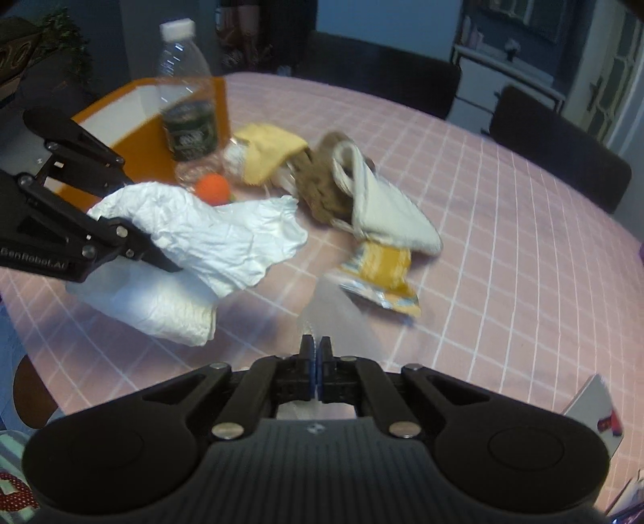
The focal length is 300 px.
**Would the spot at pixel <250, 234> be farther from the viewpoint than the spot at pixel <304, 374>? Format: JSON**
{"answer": true}

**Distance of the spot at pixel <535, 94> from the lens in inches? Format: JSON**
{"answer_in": 47.5}

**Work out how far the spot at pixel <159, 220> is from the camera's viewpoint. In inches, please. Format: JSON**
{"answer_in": 5.2}

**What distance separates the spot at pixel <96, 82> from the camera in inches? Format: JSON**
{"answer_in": 47.5}

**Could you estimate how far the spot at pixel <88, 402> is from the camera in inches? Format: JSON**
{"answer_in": 7.7}

